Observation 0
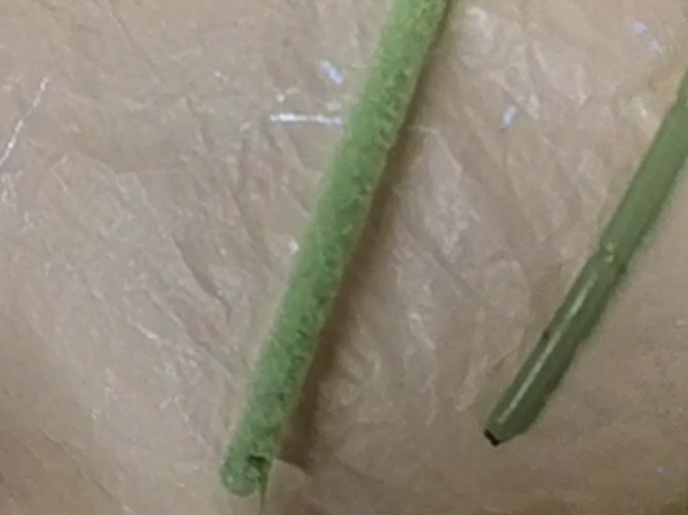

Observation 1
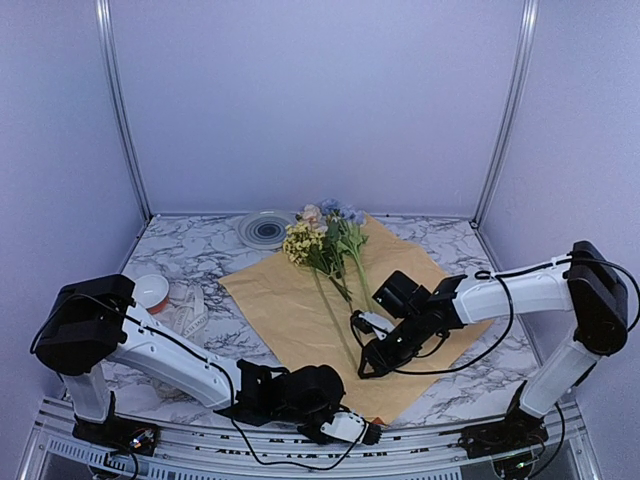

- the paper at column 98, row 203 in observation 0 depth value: 11 cm
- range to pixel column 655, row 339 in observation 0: 8 cm
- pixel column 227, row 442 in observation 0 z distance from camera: 11 cm
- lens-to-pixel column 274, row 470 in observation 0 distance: 11 cm
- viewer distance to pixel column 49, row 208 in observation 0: 11 cm
